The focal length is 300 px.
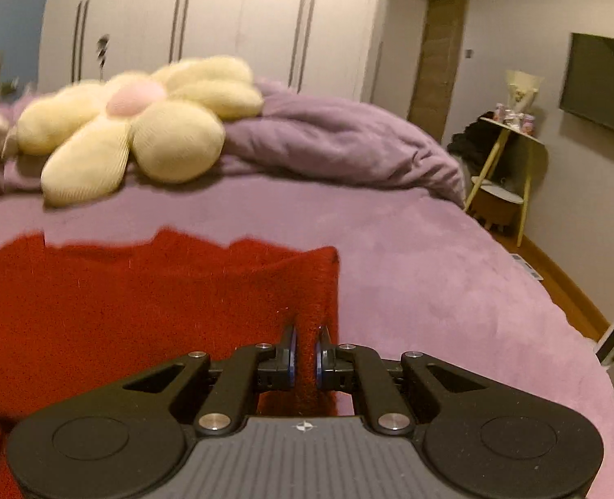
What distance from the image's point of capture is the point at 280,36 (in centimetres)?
153.4

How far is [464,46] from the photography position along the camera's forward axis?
76.18 inches

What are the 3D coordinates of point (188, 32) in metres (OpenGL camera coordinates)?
(-0.739, 1.369, -1.433)

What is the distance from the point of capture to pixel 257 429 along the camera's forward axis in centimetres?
5.3

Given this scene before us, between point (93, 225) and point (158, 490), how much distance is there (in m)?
0.396

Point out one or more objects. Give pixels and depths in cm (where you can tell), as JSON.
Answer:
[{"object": "small yellow side table", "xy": [526, 190], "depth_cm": 139.4}, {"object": "bunched purple blanket", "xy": [341, 144], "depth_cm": 48.8}, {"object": "wall screen", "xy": [594, 86]}]

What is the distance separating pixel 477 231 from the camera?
1.382ft

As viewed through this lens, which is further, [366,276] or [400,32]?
[400,32]

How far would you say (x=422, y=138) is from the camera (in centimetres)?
53.5

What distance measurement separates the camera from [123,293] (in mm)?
186

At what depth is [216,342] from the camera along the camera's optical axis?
163 millimetres

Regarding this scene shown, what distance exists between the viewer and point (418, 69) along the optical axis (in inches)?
100.78

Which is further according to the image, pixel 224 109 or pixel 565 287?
pixel 565 287

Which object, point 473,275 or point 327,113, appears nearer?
point 473,275

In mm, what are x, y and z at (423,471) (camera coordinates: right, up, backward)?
(20, -38, -39)

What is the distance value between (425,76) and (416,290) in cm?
307.0

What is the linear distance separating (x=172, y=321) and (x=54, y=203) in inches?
15.45

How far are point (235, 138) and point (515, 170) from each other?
5.773 ft
